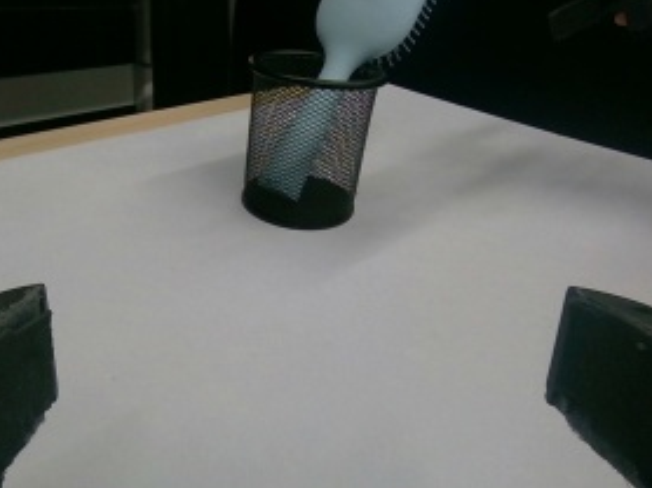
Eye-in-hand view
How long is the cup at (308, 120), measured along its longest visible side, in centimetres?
It comes to about 12.8 centimetres.
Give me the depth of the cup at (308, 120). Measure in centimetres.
Somewhere near 30.8 centimetres.
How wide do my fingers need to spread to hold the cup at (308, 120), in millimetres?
It's about 75 millimetres across.
